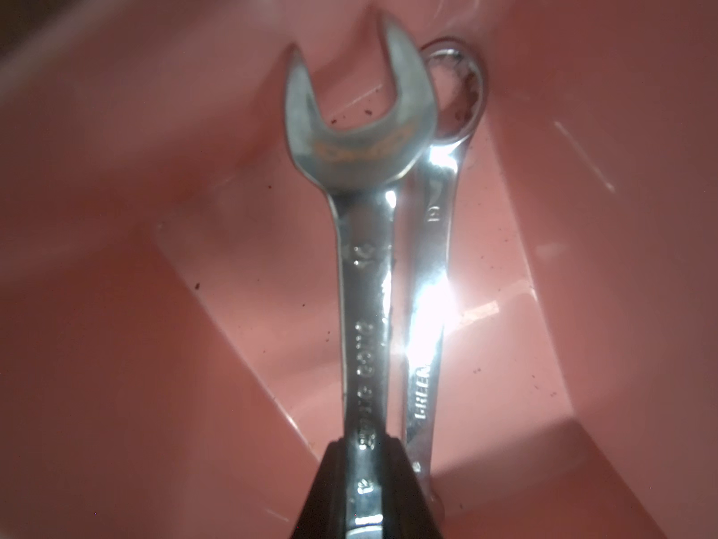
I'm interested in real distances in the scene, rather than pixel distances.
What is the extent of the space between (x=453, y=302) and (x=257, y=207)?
0.093 metres

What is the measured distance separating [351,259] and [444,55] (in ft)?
0.215

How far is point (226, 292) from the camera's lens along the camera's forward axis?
138mm

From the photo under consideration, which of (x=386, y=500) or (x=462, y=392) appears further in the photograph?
(x=462, y=392)

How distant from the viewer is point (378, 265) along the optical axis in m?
0.086

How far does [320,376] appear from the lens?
152mm

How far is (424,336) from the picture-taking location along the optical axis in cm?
14.1

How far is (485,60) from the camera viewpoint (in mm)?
92

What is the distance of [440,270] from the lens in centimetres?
12.9

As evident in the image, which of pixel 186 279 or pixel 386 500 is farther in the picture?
pixel 186 279

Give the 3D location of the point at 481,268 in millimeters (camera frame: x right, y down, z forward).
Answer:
(54, 0, 131)

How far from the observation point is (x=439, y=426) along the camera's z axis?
0.533ft

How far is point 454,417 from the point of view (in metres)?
0.160

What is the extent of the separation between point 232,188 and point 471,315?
116 mm

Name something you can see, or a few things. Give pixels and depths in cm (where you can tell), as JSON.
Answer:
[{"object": "small open-ended wrench", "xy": [363, 280], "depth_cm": 8.7}, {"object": "pink walls", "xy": [81, 349]}]

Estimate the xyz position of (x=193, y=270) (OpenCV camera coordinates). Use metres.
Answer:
(-0.072, 0.000, 0.134)
